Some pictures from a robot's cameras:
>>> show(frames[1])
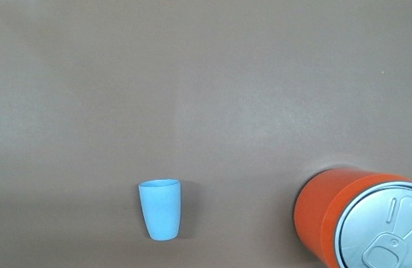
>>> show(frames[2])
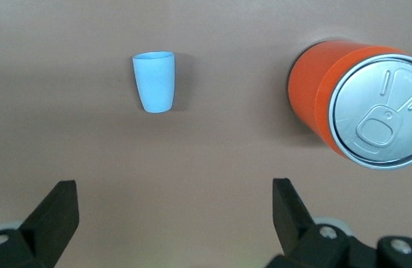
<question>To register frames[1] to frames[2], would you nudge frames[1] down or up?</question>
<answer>Up.</answer>
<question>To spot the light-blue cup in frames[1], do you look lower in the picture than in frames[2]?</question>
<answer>Yes.</answer>
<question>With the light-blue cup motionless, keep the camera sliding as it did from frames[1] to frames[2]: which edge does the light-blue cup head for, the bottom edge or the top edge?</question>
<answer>The top edge.</answer>
